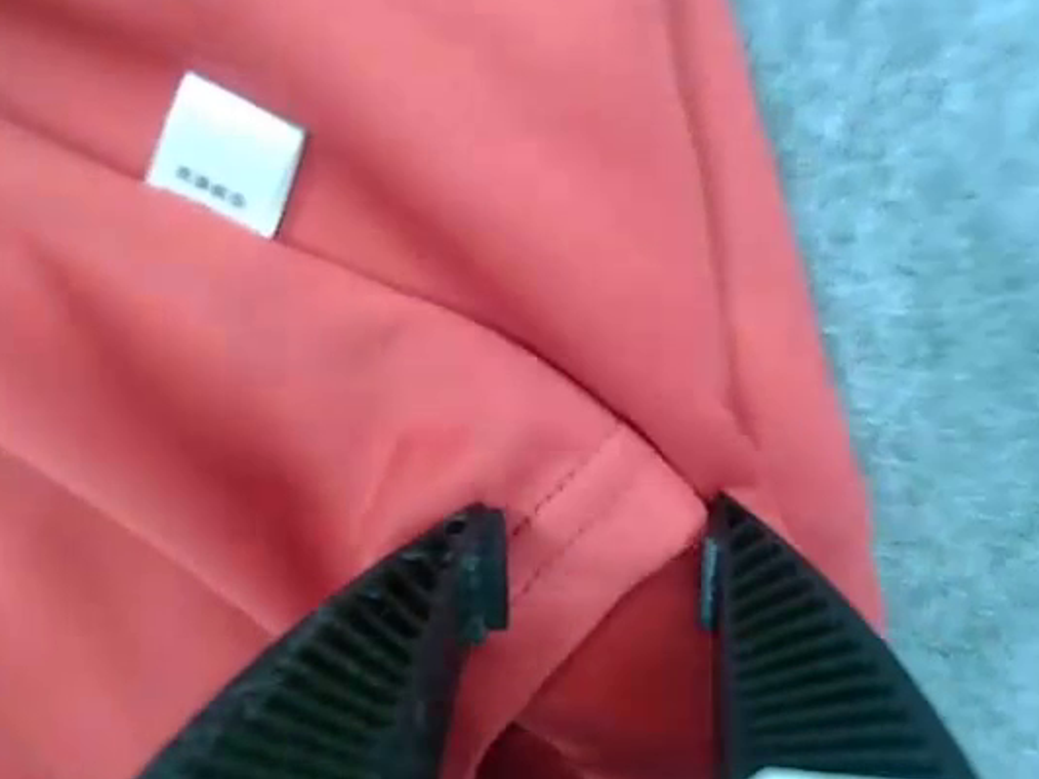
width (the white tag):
1.9cm
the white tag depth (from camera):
12.4cm
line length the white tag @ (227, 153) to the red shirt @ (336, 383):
3.5cm
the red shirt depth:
13.2cm
